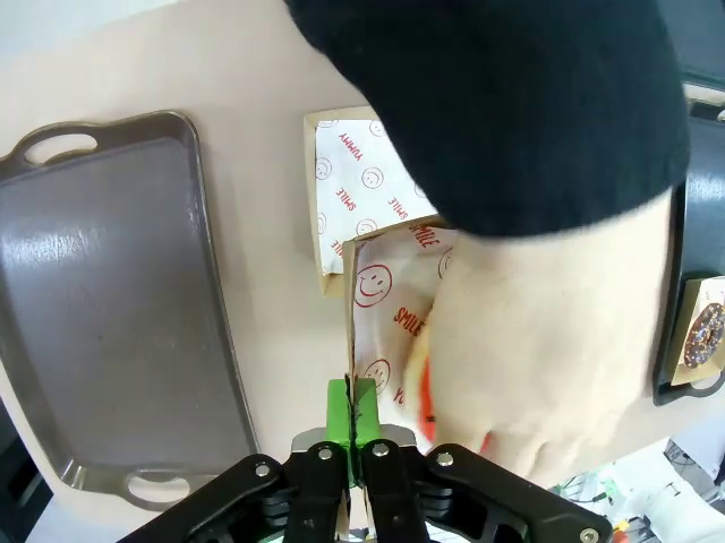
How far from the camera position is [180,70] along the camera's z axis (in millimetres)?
290

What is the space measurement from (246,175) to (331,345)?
16.9 centimetres

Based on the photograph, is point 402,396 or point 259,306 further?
point 259,306

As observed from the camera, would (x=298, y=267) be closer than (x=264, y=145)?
No

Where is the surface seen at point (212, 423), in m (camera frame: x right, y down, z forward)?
(-0.152, 0.150, 0.380)

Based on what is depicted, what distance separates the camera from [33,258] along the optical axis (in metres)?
0.313

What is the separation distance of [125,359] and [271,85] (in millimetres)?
290

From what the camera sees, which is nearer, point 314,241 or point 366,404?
point 366,404

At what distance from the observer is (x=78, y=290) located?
32.8 cm

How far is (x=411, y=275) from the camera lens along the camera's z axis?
161 mm

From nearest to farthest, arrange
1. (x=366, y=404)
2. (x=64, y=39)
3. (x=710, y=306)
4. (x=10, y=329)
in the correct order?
1. (x=366, y=404)
2. (x=64, y=39)
3. (x=10, y=329)
4. (x=710, y=306)

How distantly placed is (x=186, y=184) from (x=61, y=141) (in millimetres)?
137

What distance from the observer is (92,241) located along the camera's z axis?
317 millimetres

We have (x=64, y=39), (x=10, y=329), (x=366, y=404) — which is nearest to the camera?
(x=366, y=404)

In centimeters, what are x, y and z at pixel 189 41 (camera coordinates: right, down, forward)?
(-14.5, -19.8, 28.3)

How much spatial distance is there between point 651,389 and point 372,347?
50.0 cm

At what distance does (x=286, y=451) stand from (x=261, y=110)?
33.6 centimetres

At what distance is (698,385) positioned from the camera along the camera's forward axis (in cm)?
43.8

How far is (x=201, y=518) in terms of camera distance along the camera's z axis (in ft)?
0.255

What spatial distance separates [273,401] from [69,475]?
31.0cm

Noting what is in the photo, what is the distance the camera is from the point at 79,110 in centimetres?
28.5

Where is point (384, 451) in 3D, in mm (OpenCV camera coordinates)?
(6, 47, 102)

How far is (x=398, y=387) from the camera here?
17.6cm
